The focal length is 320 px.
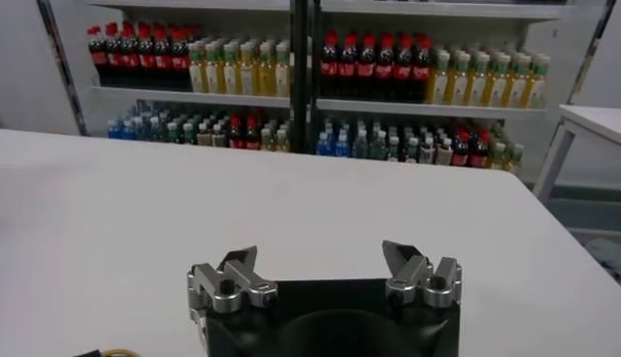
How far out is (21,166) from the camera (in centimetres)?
58.3

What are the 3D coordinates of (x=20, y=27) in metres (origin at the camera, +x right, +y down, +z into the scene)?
(-1.792, -0.945, 1.959)

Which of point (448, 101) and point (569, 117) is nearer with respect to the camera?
point (569, 117)

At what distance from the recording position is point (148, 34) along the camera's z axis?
51.85 inches

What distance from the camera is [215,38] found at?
1.464 metres

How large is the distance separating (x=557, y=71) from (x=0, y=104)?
127.78 inches

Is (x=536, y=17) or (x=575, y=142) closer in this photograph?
(x=536, y=17)

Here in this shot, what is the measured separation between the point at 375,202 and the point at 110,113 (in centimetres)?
151.5

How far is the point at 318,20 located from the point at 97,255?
41.81 inches

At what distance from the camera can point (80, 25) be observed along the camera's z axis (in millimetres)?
1500

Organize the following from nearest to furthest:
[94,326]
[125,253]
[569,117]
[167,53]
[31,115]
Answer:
[94,326]
[125,253]
[569,117]
[167,53]
[31,115]

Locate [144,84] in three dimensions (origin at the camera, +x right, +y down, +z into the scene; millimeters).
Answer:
(-738, -423, 1386)

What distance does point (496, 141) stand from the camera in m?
1.326

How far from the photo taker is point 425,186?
562 mm

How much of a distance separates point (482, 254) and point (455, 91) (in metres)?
1.005

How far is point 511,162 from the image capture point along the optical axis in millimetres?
1331

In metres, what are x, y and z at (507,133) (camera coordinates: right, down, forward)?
(0.874, -0.221, 1.442)

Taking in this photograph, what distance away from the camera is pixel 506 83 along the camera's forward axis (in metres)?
1.217

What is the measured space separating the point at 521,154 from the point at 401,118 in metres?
0.524

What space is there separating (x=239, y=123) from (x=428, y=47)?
83.2 cm

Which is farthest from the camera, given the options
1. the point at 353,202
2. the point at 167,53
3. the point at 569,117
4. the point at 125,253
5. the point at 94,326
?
the point at 167,53

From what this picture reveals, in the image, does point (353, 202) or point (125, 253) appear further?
point (353, 202)

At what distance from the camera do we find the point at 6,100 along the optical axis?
219.7cm
